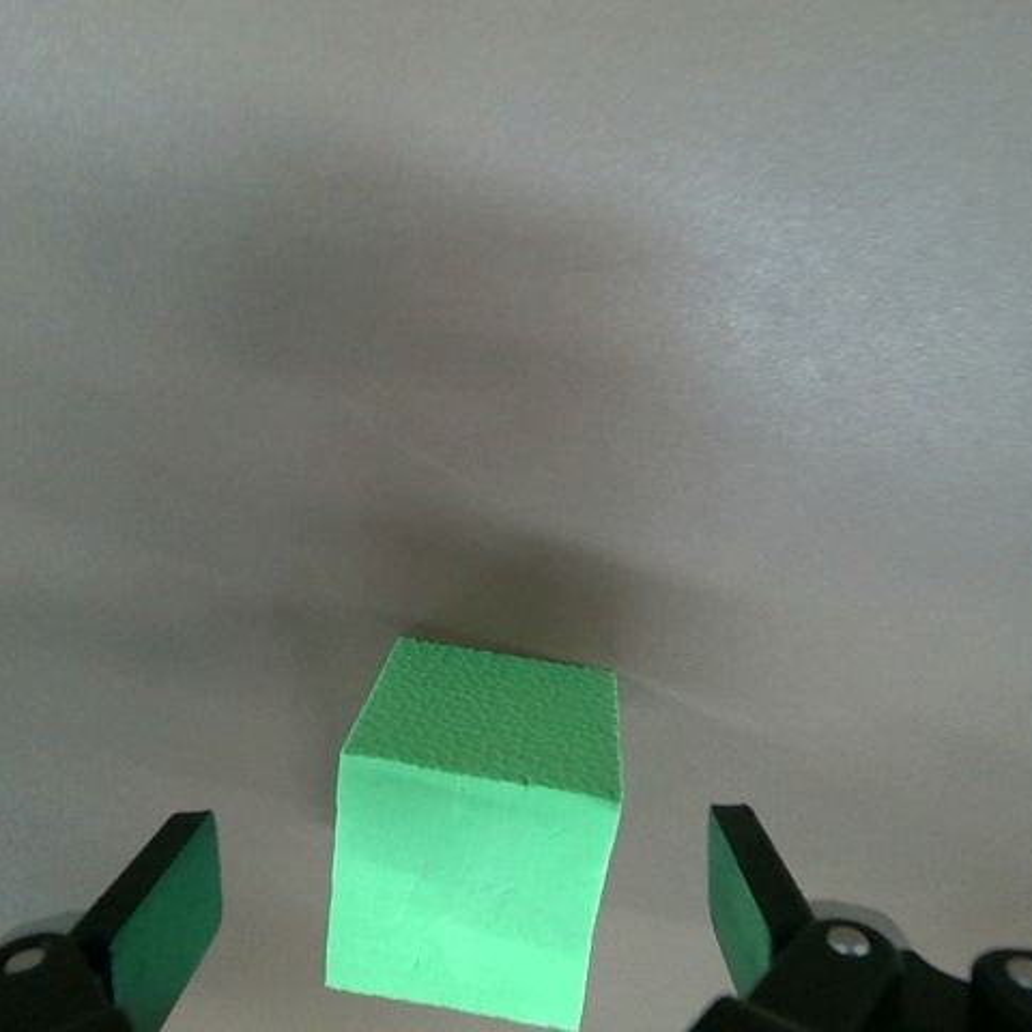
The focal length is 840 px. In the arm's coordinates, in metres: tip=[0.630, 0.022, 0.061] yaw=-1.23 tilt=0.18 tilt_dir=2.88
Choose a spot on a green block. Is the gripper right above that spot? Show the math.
Green block: at (471, 850)
Going straight down, the gripper lands at: (472, 788)
Offset right in the picture ~ -0.001 m
Offset up in the picture ~ -0.015 m
Picture right, in the arm's axes = (cos(yaw), sin(yaw)) = (cos(-1.23), sin(-1.23)) = (0.334, -0.942)
Picture up, in the arm's axes = (-sin(yaw), cos(yaw)) = (0.942, 0.334)
Move = offset right * picture right + offset up * picture up = -0.001 * (0.334, -0.942) + (-0.015) * (0.942, 0.334) = (-0.014, -0.004) m
New position = tip + move = (0.630, 0.022) + (-0.014, -0.004) = (0.616, 0.018) m
Distance to move = sqrt((-0.014)**2 + (-0.004)**2) = 0.015 m
Lined up (within 0.02 m)? 0.015 < 0.02, so yes
